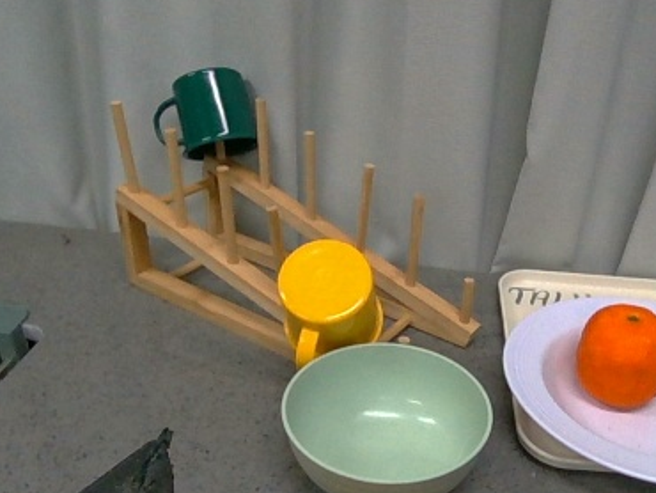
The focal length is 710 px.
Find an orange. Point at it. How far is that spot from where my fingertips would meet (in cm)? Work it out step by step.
Where the fingertips would meet: pixel (468, 467), depth ≈ 10.2 cm
Orange: pixel (628, 344), depth ≈ 52.6 cm
Forward = object depth − fingertip depth = 52.6 − 10.2 = 42.4 cm
Right of the fingertips ≈ 16.2 cm
Down from the fingertips ≈ -1.4 cm
Total distance = √(forward² + right² + down²) = √(42.4² + 16.2² + (-1.4)²) = 45.4 cm
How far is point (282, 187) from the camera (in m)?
0.714
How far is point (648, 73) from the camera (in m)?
0.628
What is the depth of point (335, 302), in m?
0.497
